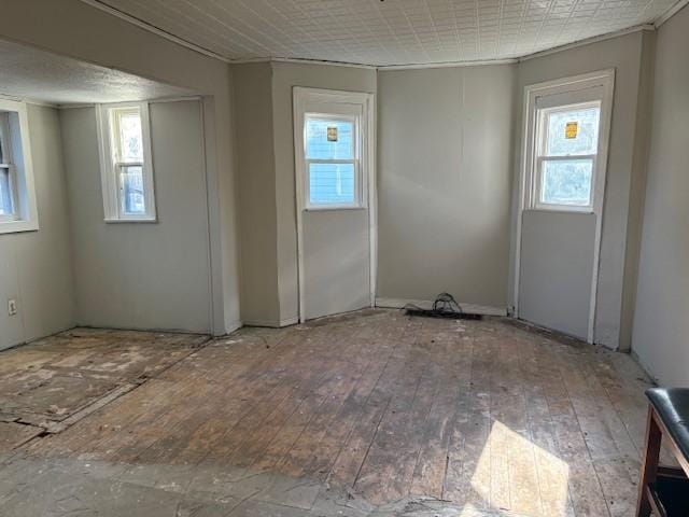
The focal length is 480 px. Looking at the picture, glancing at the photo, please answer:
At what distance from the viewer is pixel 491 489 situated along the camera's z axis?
2139mm

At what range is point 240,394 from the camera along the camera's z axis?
124 inches

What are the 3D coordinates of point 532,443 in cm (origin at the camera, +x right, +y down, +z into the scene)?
(98, 96, 250)

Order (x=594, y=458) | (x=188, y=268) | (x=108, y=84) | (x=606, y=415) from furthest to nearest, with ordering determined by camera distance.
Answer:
(x=188, y=268) → (x=108, y=84) → (x=606, y=415) → (x=594, y=458)

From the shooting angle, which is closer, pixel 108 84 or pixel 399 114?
pixel 108 84

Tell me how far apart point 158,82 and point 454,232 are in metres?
3.01

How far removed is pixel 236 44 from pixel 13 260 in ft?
8.52

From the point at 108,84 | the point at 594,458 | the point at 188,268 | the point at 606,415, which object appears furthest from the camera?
the point at 188,268

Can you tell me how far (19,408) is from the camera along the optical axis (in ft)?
9.73

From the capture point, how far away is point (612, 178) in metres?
3.76

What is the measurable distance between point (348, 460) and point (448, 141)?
11.1ft

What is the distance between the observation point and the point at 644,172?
142 inches

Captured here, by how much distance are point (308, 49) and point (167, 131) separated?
4.63 feet

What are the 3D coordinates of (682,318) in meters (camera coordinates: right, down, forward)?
(2.02, 0.36, 2.89)

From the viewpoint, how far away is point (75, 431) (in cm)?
269

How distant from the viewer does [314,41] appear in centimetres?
377

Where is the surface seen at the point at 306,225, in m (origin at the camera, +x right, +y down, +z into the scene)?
(-0.37, -0.31, 4.60)

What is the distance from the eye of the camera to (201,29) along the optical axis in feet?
11.1

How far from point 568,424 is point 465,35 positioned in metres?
2.82

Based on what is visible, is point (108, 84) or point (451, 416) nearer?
point (451, 416)

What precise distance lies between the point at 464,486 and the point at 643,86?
10.3 feet

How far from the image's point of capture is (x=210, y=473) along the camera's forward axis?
2275 mm

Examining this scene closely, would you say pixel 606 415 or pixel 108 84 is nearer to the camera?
pixel 606 415
